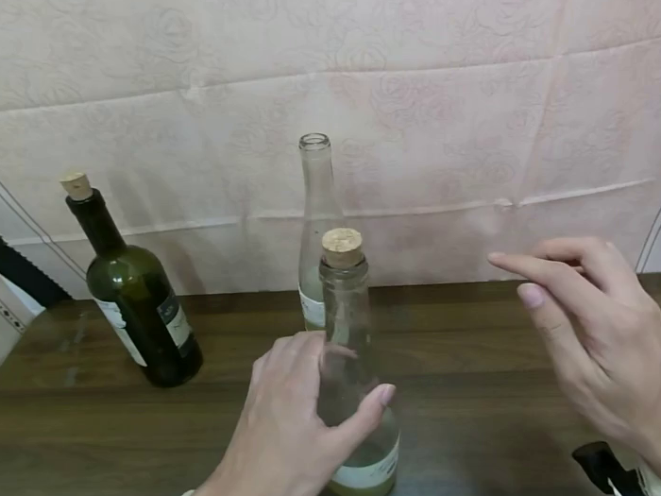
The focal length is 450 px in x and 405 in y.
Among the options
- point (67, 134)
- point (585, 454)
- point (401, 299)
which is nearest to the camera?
point (585, 454)

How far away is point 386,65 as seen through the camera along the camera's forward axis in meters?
0.42

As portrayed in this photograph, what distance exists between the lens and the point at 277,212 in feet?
1.89

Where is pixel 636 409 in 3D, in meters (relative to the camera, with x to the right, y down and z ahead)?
(0.167, 0.097, 0.245)

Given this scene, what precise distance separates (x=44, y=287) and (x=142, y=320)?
0.964 ft

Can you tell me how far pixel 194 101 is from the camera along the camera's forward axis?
17.49 inches

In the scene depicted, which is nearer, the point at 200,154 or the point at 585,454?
the point at 585,454

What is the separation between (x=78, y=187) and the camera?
15.19 inches

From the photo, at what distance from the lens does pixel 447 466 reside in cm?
45.9

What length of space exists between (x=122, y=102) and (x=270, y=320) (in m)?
0.37

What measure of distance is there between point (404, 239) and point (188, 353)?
0.32 m

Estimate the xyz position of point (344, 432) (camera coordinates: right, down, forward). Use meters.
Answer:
(0.010, 0.136, 0.300)

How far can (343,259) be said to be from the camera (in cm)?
24.2

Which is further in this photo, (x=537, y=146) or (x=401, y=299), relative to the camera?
(x=401, y=299)

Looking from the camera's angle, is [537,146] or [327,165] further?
[537,146]

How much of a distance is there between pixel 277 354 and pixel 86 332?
43.3 centimetres

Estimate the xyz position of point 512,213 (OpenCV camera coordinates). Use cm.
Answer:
(23.0, -4.8, 56.6)

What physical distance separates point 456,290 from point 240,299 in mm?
324

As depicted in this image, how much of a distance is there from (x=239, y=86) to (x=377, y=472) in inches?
16.22

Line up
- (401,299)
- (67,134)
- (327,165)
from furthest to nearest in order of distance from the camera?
(401,299) → (67,134) → (327,165)

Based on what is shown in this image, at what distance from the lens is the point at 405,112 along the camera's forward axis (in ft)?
1.49

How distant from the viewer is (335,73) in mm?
434

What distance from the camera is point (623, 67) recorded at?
450mm
